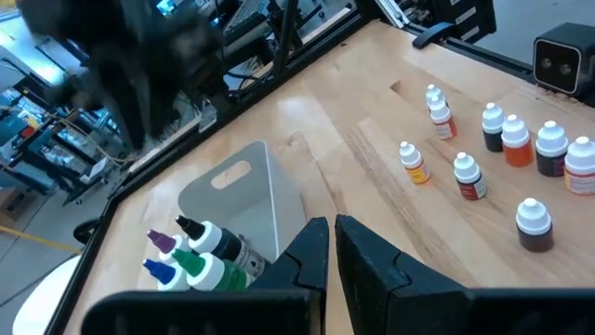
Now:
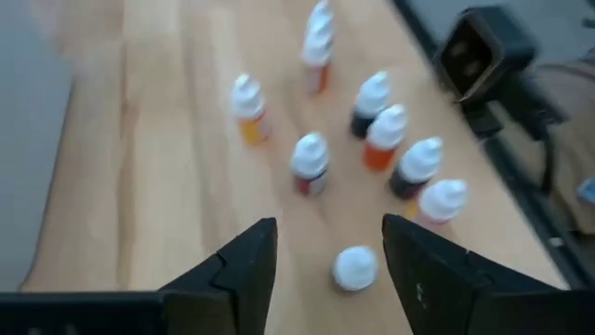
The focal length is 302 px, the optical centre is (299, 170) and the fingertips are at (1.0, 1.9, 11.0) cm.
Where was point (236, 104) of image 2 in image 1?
[404, 159]
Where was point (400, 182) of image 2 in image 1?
[545, 161]
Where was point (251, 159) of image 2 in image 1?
[425, 190]
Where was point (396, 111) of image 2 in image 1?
[513, 117]
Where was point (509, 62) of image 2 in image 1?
[592, 50]
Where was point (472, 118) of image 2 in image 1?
[594, 100]
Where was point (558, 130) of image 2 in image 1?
out of view
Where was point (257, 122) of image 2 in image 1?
[421, 166]
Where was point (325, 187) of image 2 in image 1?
[488, 190]
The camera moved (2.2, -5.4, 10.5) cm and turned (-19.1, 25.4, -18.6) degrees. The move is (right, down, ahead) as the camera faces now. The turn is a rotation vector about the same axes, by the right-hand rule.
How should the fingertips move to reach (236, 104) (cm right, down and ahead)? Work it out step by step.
In image 1: (404, 159)
Lens distortion: small
Without the rotation = (404, 159) rotated by (19.1, -25.4, 18.6) degrees = (284, 70)
Parallax in x = 284 - 236 = 48 px
Pixels from centre = 284 - 299 = -15 px
Depth = (focal length * move right - pixels from centre * move ahead) / parallax = (302 * 2.2 - (-15) * 10.5) / 48 = (664.4 - (-157.5)) / 48 = 821.9 / 48 = 17.1 cm
Right of the camera = (x - centre x) * depth / focal length = (236 - 299) * 17.1 / 302 = -3.6 cm
Down from the camera = (y - centre y) * depth / focal length = (104 - 170) * 17.1 / 302 = -3.7 cm
From the fingertips = (right, down, depth) - fingertips = (-3.6, -3.7, 17.1) - (1.0, 1.9, 11.0) = (-4.6, -5.6, 6.1) cm
Between the fingers? no
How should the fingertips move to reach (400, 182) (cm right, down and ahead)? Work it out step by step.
In image 1: (545, 161)
Lens distortion: small
Without the rotation = (545, 161) rotated by (19.1, -25.4, 18.6) degrees = (384, 116)
Parallax in y = 116 - 182 = -66 px
Pixels from centre = 116 - 170 = -54 px
Depth = (focal length * move down - pixels from centre * move ahead) / parallax = (302 * (-5.4) - (-54) * 10.5) / (-66) = (-1630.8 - (-567)) / (-66) = -1063.8 / (-66) = 16.1 cm
Right of the camera = (x - centre x) * depth / focal length = (400 - 299) * 16.1 / 302 = 5.4 cm
Down from the camera = (y - centre y) * depth / focal length = (182 - 170) * 16.1 / 302 = 0.6 cm
From the fingertips = (right, down, depth) - fingertips = (5.4, 0.6, 16.1) - (1.0, 1.9, 11.0) = (4.4, -1.3, 5.1) cm
Between the fingers? no
